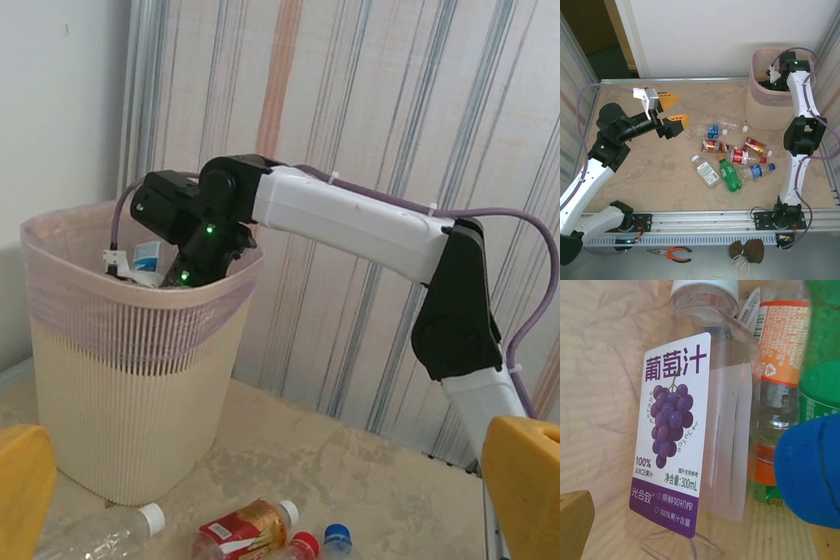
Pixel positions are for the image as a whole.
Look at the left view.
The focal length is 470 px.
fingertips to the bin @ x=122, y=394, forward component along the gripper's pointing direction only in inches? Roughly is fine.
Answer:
about 12 in
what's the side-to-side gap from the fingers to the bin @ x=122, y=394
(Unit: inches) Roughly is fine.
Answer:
left: 6 in
